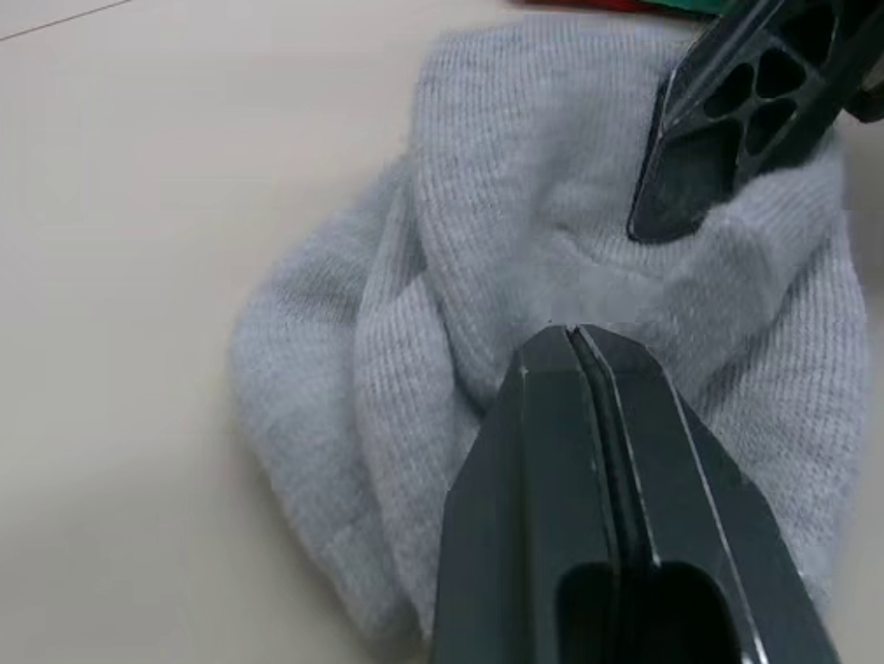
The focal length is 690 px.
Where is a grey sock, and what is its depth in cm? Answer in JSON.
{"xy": [373, 347], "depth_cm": 9.2}
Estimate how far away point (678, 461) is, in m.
0.07
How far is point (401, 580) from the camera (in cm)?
8.0
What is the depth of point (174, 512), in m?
0.09
